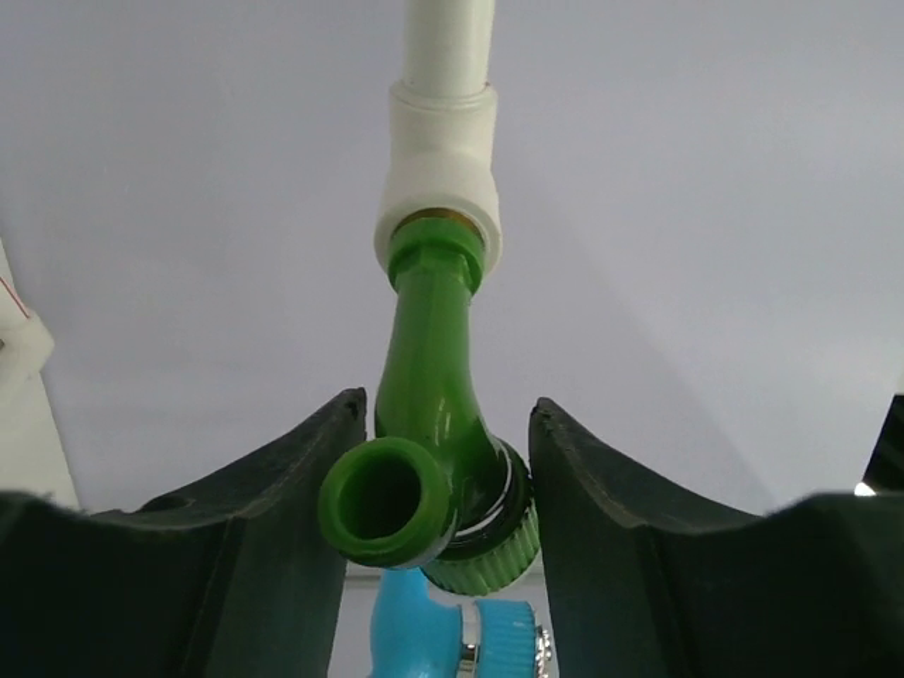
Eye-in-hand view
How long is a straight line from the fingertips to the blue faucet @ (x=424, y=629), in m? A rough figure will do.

0.13 meters

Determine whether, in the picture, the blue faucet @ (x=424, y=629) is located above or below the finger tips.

below

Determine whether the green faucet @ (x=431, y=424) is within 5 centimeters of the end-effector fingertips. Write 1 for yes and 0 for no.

1

